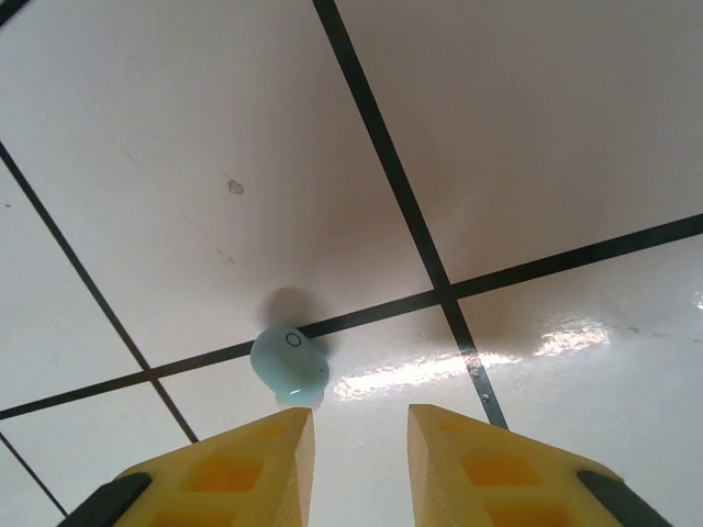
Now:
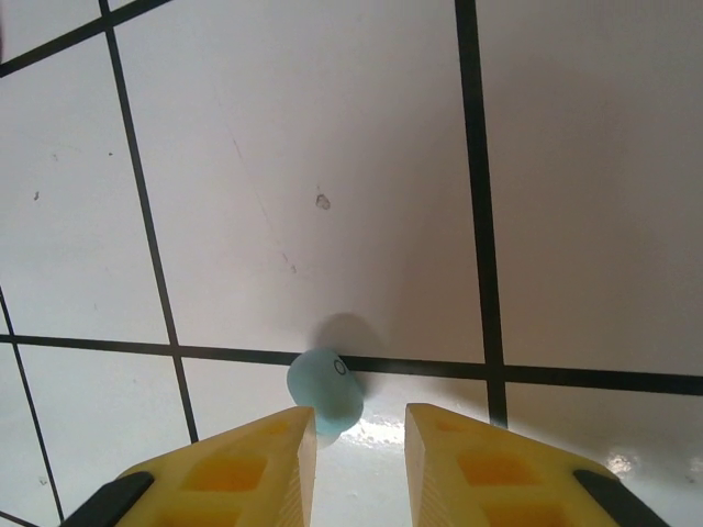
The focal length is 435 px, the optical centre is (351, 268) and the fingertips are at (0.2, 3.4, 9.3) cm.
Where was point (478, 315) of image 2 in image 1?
[413, 247]
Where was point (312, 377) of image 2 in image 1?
[273, 356]
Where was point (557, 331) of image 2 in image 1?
[488, 238]
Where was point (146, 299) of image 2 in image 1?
[103, 336]
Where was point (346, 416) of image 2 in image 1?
[317, 381]
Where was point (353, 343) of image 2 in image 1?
[302, 312]
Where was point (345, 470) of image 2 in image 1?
[345, 427]
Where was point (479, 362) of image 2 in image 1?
[428, 290]
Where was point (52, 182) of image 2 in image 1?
out of view
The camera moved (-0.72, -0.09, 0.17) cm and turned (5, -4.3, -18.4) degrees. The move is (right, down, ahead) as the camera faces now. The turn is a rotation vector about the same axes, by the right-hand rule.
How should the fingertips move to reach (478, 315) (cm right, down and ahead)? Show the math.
Same point in image 1: (413, 247)
Lens distortion: small
Without the rotation = (413, 247) rotated by (-5, 4.3, 18.4) degrees = (444, 311)
Disparity in x = 444 − 478 = -34 px
Pixels from centre = 444 − 351 = 93 px
Depth = (focal length × move right − pixels from centre × move ahead) ÷ disparity = (435 × (-0.72) − 93 × 0.17) ÷ (-34) = (-313.2 − 15.81) ÷ (-34) = -329.01 ÷ (-34) = 9.7 cm
Right of the camera = (x − centre x) × depth ÷ focal length = (478 − 351) × 9.7 ÷ 435 = 2.8 cm
Down from the camera = (y − centre y) × depth ÷ focal length = (315 − 268) × 9.7 ÷ 435 = 1.0 cm
Offset = (right, down, depth) − fingertips = (2.8, 1.0, 9.7) − (0.2, 3.4, 9.3) = (2.6, -2.4, 0.4) cm
Would the fingertips close on that exact spot? no
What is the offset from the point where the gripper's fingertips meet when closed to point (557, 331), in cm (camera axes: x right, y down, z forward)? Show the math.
Same point in image 1: (488, 238)
Lens distortion: small
Without the rotation = (488, 238) rotated by (-5, 4.3, 18.4) degrees = (521, 326)
Disparity in x = 521 − 557 = -36 px
Pixels from centre = 521 − 351 = 170 px
Depth = (focal length × move right − pixels from centre × move ahead) ÷ disparity = (435 × (-0.72) − 170 × 0.17) ÷ (-36) = (-313.2 − 28.9) ÷ (-36) = -342.1 ÷ (-36) = 9.5 cm
Right of the camera = (x − centre x) × depth ÷ focal length = (557 − 351) × 9.5 ÷ 435 = 4.5 cm
Down from the camera = (y − centre y) × depth ÷ focal length = (331 − 268) × 9.5 ÷ 435 = 1.4 cm
Offset = (right, down, depth) − fingertips = (4.5, 1.4, 9.5) − (0.2, 3.4, 9.3) = (4.3, -2.0, 0.2) cm
Would the fingertips close on that exact spot? maybe
